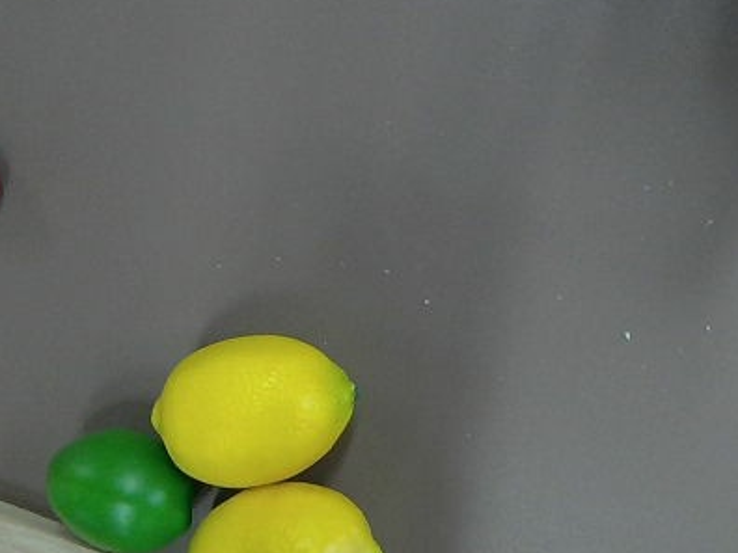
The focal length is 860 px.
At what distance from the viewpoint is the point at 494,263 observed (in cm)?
41.4

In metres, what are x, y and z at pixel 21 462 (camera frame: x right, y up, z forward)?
(-0.176, -0.095, 0.456)

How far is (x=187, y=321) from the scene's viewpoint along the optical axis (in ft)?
1.451

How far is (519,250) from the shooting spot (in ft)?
1.353

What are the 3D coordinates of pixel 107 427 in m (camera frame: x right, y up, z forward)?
(-0.131, -0.076, 0.448)

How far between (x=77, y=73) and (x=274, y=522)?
0.828 feet

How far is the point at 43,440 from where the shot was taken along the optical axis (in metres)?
0.454

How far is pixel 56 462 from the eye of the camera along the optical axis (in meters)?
0.412

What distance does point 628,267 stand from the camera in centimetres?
40.3

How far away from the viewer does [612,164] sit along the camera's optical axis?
0.405m

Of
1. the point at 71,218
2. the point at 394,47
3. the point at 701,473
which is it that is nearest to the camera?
the point at 701,473

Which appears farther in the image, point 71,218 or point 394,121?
point 71,218

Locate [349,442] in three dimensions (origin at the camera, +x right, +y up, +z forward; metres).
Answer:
(-0.009, -0.081, 0.425)

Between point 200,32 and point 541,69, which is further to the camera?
point 200,32

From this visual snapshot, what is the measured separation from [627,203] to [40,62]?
1.018 feet

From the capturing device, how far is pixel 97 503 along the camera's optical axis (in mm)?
397

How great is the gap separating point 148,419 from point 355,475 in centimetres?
10.9

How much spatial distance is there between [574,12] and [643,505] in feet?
0.783

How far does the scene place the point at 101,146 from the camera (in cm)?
45.4

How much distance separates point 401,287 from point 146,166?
0.146 metres

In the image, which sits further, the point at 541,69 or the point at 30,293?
the point at 30,293

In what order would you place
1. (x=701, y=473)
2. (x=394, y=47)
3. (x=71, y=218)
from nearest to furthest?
(x=701, y=473)
(x=394, y=47)
(x=71, y=218)

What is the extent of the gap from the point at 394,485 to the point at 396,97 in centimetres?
19.0
